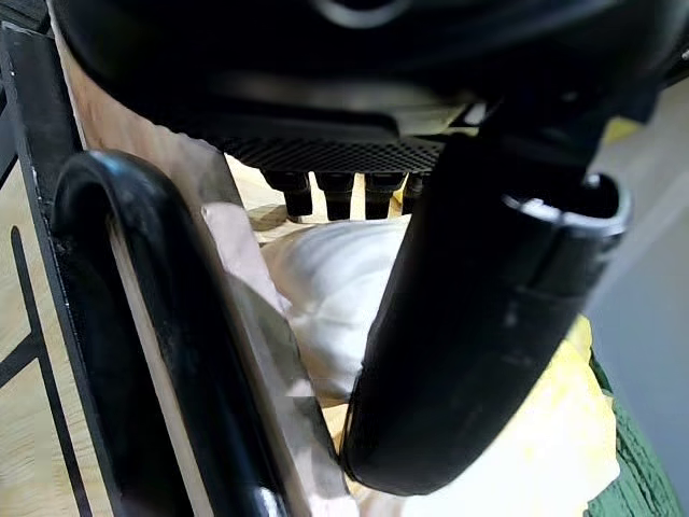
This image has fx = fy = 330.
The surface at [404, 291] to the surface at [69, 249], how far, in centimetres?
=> Straight line: 11 centimetres.
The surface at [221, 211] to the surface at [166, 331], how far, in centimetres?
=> Straight line: 3 centimetres.
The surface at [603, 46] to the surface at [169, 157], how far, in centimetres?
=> Straight line: 9 centimetres.
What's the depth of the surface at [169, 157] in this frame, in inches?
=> About 3 inches from the camera.
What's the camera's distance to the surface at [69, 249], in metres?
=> Roughly 0.10 metres from the viewpoint.
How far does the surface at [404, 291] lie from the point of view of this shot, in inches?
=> Its depth is about 2 inches.
